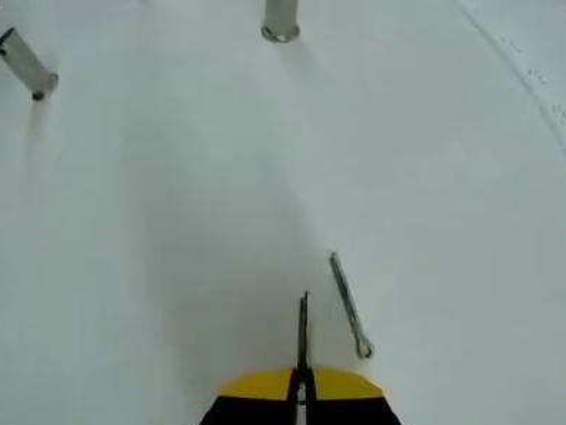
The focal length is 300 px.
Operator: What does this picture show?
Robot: It shows a black and yellow gripper above a pale surface with a cotter pin and a couple of metal cylindrical parts.
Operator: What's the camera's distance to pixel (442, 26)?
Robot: 0.198 m
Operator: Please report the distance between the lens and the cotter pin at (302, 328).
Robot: 0.128 m
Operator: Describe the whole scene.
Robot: A black and yellow gripper reaches in from the bottom over a plain pale surface, with a thin metal piece sticking out from its tip. A metal cotter pin with a looped end lies just to the right of the tip. Two metal cylindrical parts are visible near the top, one at the left and one near the middle.
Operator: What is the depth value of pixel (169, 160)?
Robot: 0.149 m
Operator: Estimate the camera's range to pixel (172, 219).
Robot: 0.140 m
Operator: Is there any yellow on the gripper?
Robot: Yes, part of the gripper is yellow.
